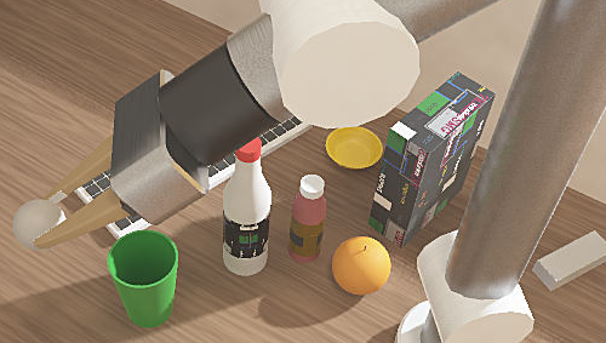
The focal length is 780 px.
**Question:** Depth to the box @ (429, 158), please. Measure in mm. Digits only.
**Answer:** 962

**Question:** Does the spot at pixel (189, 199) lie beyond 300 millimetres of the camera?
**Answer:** Yes.

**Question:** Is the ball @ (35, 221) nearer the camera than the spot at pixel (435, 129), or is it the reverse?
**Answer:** ball @ (35, 221)

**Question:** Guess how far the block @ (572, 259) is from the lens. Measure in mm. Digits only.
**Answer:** 1079

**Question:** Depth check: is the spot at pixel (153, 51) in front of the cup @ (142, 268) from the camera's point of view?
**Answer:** No.

